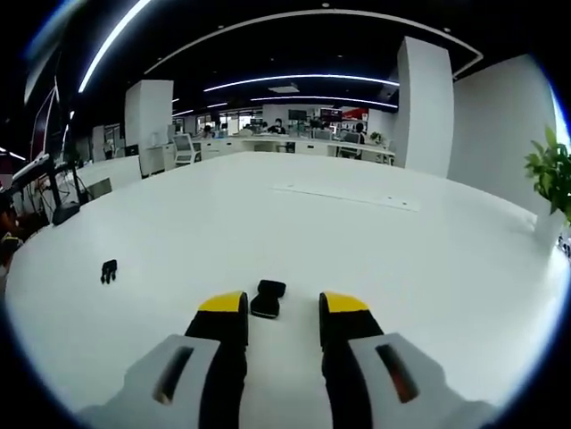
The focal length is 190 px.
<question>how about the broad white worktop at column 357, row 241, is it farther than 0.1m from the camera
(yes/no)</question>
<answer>Yes.</answer>
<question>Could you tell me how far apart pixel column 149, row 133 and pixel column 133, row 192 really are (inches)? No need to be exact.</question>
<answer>Close to 173in.</answer>
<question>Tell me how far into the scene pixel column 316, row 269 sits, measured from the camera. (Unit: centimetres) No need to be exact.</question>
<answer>16cm, roughly.</answer>
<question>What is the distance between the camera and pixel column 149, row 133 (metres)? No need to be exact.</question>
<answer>3.24m from the camera.</answer>
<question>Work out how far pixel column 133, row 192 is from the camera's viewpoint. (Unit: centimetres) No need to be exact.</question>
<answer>Pixel column 133, row 192 sits about 36cm away.</answer>
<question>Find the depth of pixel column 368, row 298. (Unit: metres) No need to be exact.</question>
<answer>Estimated at 0.12m.</answer>
